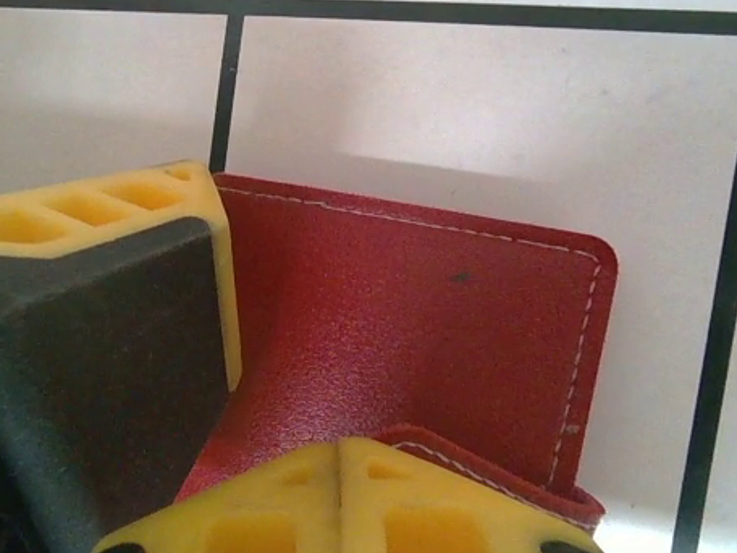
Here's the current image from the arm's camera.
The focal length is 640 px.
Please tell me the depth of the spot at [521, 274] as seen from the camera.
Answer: ~11.2 cm
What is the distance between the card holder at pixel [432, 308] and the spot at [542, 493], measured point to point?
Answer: ~3.6 cm
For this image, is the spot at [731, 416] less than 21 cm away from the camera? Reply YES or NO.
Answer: YES
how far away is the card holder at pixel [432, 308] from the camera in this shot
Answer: ~11.5 cm
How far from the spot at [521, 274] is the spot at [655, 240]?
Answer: ~2.5 cm
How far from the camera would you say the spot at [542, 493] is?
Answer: ~11.1 cm
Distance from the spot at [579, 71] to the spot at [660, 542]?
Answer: ~8.5 cm
